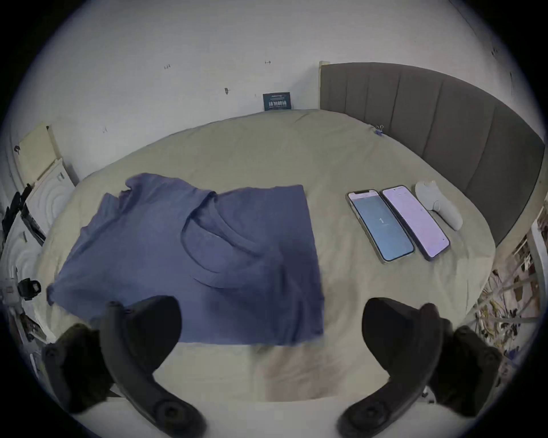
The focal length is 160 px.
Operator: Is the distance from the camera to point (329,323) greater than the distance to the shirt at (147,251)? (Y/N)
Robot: N
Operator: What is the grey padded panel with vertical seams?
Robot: It is the headboard of a bed.
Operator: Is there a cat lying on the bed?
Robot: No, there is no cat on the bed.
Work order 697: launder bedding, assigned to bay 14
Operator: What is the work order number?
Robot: 697
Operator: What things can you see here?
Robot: A bed with a headboard, a blue shirt, two phones, a white sock-like item and a small dark box.
